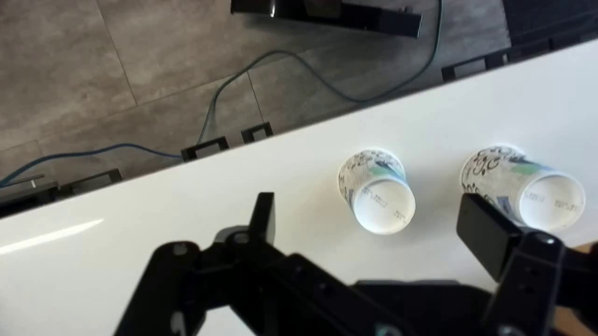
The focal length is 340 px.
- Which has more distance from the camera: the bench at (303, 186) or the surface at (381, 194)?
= bench at (303, 186)
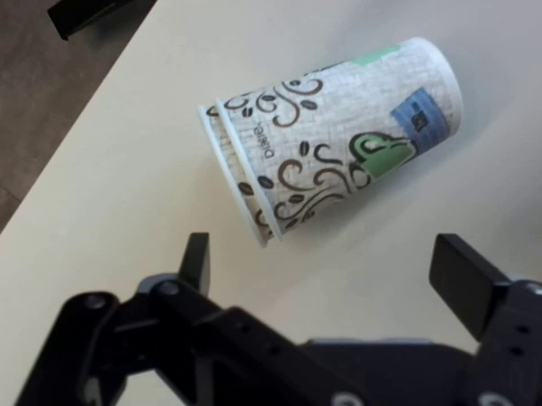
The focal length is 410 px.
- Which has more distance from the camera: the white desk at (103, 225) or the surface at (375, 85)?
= white desk at (103, 225)
